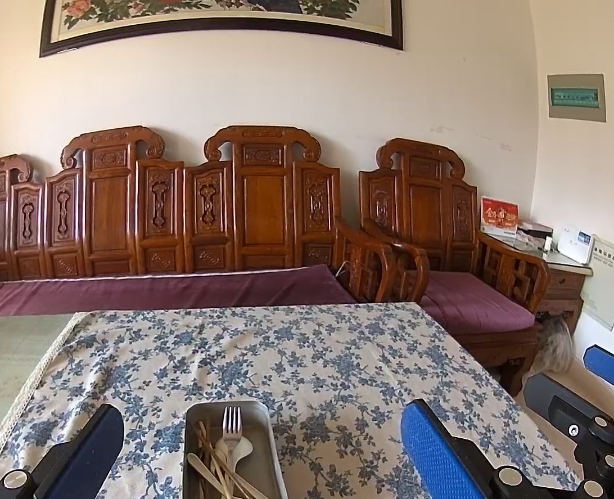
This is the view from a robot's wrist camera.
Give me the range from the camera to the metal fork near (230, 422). 44.3 cm
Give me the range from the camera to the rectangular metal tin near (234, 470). 39.9 cm
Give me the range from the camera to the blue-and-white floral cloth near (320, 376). 64.0 cm
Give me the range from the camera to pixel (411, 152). 166.2 cm
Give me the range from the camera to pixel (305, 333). 79.8 cm
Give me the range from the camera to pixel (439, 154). 169.5 cm
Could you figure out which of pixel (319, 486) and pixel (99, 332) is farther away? Pixel (99, 332)
